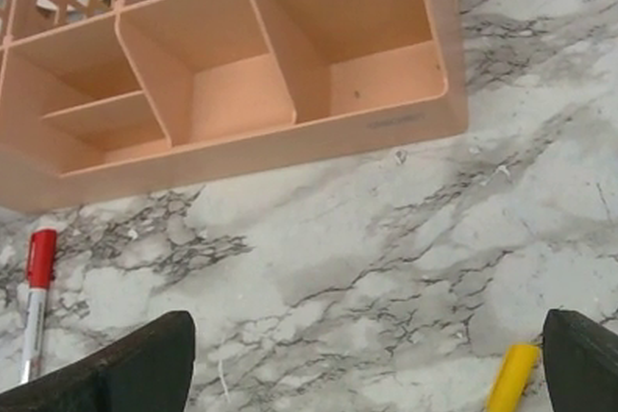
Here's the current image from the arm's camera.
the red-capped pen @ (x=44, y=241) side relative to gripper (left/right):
Left.
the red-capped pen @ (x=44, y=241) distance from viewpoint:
40.6 cm.
